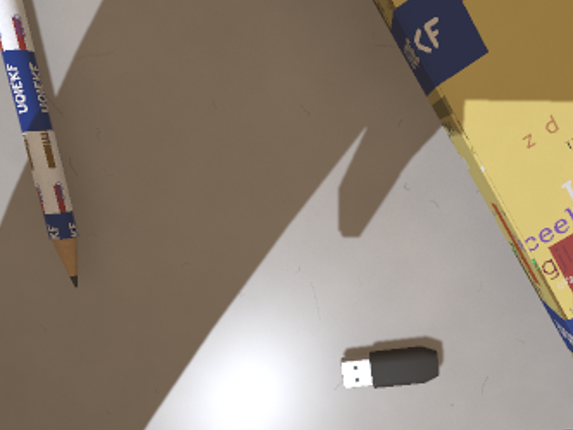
The estimated depth of the USB stick near (390, 368) from the camera is 19.2 cm.
The depth of the pen near (28, 95) is 20.2 cm.
Pixel (459, 133) lies at roughly 16.0 cm from the camera.
